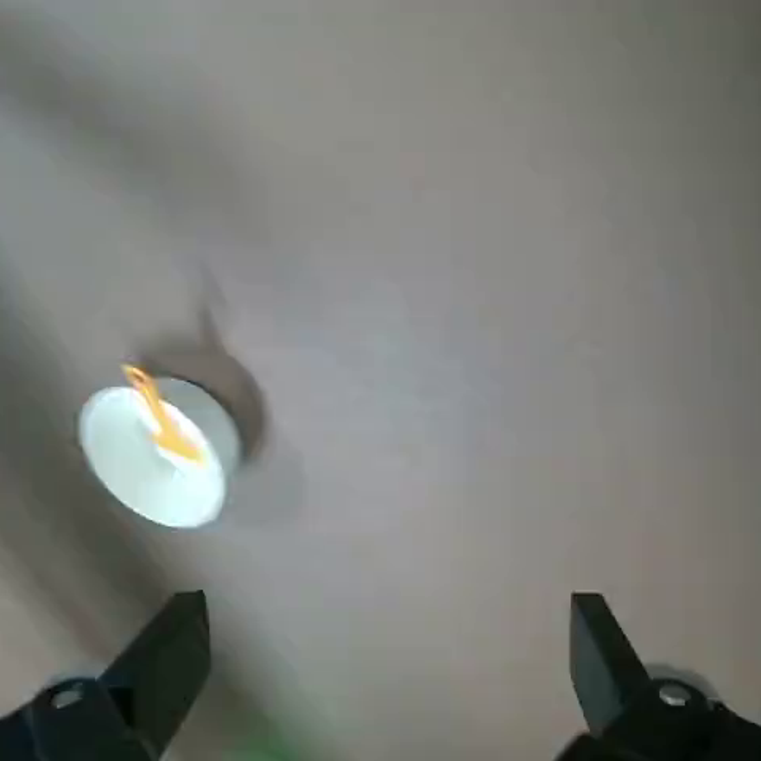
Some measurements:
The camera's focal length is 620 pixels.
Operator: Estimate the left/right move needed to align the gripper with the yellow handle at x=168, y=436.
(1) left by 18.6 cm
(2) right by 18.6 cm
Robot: 1
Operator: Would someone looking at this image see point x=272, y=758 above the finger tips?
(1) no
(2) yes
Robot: 1
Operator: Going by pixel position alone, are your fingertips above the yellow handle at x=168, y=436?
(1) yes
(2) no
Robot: 2
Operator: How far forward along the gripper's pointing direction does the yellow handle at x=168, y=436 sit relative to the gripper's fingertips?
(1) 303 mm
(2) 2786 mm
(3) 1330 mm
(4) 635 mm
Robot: 1
